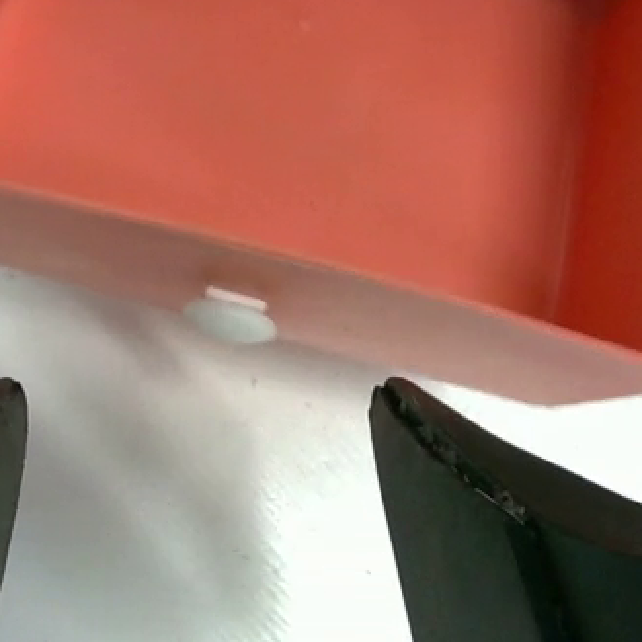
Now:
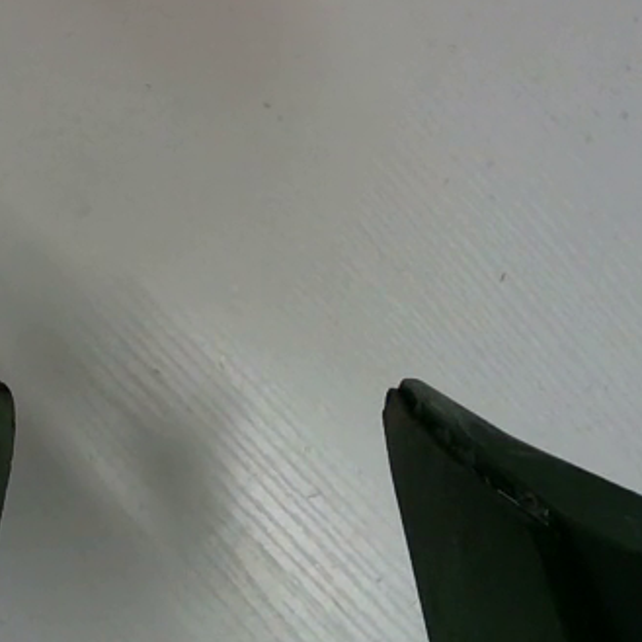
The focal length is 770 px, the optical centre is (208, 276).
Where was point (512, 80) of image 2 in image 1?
hidden
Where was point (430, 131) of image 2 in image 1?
hidden
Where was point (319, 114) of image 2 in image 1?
hidden
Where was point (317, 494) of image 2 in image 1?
out of view
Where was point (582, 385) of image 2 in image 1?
out of view
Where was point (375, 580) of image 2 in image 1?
out of view
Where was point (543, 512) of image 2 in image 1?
on the gripper
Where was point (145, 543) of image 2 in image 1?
out of view
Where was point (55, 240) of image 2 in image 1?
out of view
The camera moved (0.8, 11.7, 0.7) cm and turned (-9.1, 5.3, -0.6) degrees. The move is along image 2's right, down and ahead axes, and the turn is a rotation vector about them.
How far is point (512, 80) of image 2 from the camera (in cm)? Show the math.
In image 1: hidden, so can't triangulate
Estimated depth: about 28.4 cm
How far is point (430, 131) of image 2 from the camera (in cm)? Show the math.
In image 1: hidden, so can't triangulate
Estimated depth: about 27.5 cm
